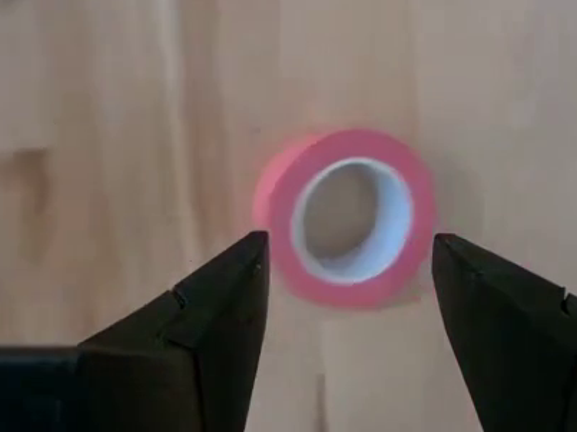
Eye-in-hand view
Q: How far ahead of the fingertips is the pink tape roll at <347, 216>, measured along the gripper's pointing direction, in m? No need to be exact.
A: 0.07 m
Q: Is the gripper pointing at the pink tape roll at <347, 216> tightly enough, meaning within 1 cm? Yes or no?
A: no
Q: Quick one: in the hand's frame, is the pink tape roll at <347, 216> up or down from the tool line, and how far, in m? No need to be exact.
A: down 0.02 m
